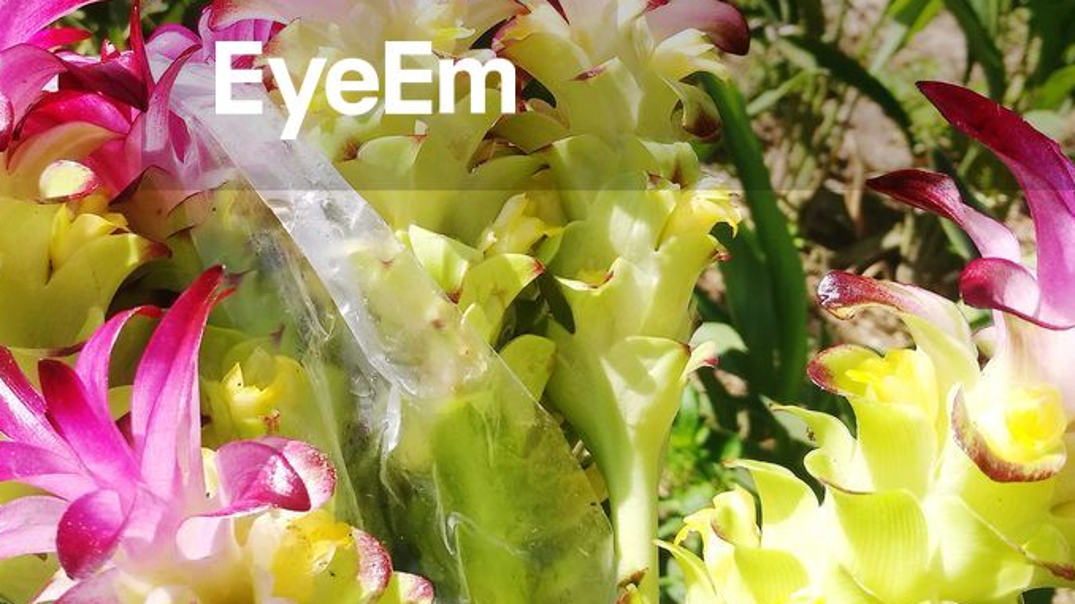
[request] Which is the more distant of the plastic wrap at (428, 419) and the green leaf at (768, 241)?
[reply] The green leaf is the farther one.
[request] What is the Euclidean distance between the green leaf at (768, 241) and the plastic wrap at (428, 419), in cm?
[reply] 46 cm
